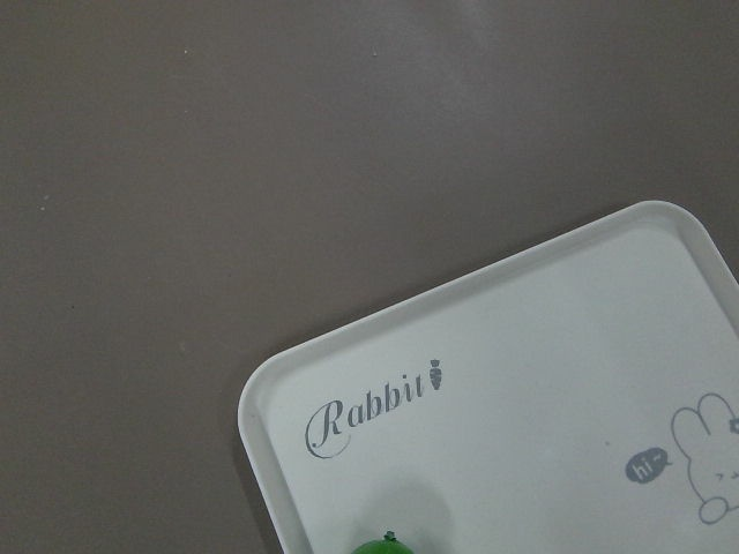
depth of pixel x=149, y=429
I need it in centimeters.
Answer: 29.1 cm
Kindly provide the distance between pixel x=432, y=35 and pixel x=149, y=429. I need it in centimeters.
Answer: 30.9 cm
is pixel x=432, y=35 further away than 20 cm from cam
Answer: Yes
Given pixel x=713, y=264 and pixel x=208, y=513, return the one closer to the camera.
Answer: Pixel x=208, y=513
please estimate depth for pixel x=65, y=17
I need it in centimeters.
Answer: 34.8 cm
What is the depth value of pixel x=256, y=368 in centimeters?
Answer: 30.4 cm
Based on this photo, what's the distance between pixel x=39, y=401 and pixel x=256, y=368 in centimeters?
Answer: 11.7 cm
